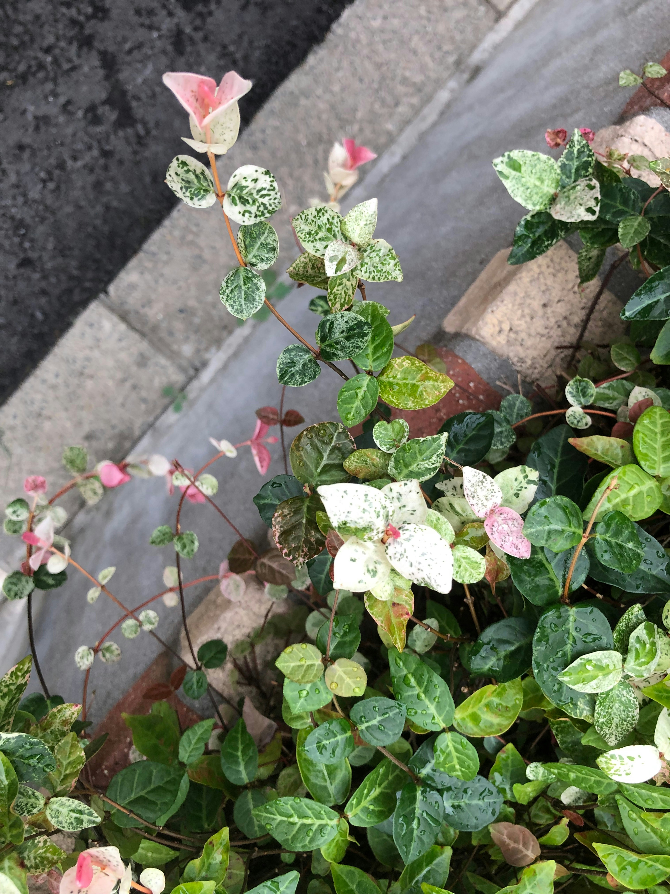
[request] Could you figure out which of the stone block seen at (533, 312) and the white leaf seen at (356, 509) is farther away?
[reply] the stone block
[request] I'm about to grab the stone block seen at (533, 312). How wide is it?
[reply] 9.2 cm
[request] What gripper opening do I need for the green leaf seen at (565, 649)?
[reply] 3.9 cm
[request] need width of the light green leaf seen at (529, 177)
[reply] 2.9 cm
